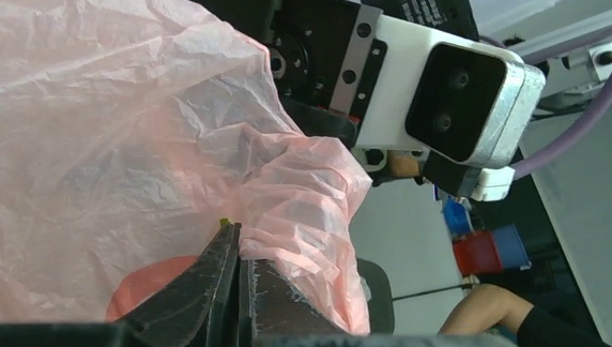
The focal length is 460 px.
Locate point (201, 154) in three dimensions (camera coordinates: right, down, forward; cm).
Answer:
(-4.3, -0.8, 18.6)

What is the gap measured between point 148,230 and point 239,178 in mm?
42

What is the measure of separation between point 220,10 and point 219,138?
59 millimetres

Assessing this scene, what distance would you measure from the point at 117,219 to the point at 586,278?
3202mm

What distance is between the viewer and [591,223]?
2880 mm

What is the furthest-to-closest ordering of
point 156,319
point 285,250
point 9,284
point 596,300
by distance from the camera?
point 596,300
point 9,284
point 285,250
point 156,319

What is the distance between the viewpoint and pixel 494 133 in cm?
17.9

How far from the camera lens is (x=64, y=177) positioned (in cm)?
18.0

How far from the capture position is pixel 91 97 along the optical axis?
180 mm

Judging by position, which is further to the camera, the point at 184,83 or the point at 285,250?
the point at 184,83

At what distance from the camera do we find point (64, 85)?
176 mm

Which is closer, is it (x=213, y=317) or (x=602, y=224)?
(x=213, y=317)

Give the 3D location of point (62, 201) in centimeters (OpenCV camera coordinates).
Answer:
(-10.0, 1.2, 18.0)

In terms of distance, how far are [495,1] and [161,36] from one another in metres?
0.819

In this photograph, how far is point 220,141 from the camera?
186 millimetres

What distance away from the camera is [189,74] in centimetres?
18.6

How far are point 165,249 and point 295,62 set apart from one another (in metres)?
0.100

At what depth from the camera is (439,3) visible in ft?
0.802

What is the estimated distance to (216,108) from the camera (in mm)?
188

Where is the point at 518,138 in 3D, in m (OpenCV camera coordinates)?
(0.083, -0.014, 0.187)

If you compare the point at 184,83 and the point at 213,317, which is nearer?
the point at 213,317

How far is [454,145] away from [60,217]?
0.529 ft

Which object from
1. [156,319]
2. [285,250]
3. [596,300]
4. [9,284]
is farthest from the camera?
[596,300]
